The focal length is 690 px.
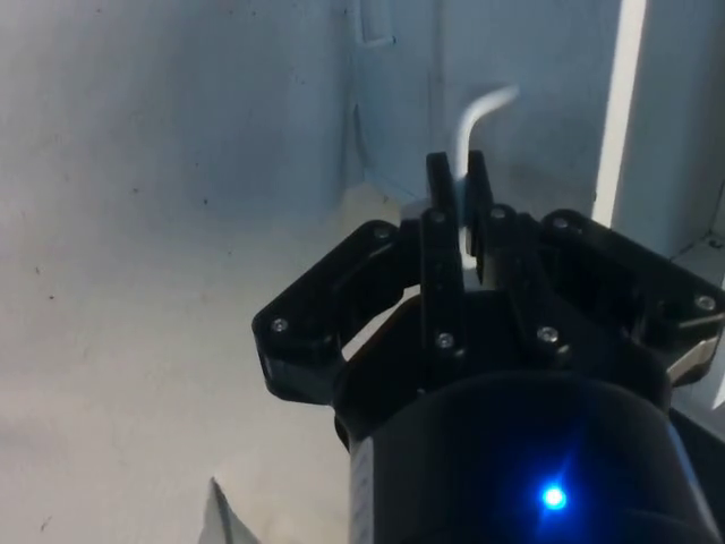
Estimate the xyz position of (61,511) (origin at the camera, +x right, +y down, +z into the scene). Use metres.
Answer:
(-0.263, 0.198, 0.604)

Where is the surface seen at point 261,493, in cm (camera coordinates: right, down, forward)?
(-11.3, 22.8, 75.4)

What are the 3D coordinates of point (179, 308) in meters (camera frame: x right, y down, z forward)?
(-0.153, 0.020, 0.571)

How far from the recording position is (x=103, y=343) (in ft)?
1.788

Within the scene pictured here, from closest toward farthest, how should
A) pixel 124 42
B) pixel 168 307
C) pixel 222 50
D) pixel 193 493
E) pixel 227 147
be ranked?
pixel 124 42
pixel 222 50
pixel 227 147
pixel 168 307
pixel 193 493

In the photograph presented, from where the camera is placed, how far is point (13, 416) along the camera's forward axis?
0.529 meters

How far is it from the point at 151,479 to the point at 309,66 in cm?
40.2

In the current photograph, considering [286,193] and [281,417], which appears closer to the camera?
[286,193]

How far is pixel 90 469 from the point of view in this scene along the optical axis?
1.966 feet

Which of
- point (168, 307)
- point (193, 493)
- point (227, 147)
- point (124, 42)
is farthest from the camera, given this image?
point (193, 493)

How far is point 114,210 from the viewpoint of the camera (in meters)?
0.495

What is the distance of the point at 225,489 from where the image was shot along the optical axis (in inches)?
28.18

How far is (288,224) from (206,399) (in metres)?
0.183

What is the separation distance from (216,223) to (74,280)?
114 mm

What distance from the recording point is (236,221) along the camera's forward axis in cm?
56.0

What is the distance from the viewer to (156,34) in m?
0.453

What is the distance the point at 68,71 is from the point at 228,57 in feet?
0.353

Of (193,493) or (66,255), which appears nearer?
(66,255)

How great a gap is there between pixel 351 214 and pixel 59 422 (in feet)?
0.981

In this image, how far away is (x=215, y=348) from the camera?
61.4 cm

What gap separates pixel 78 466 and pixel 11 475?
5.3 cm

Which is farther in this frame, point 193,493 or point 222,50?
point 193,493

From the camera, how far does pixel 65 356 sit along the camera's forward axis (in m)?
0.530
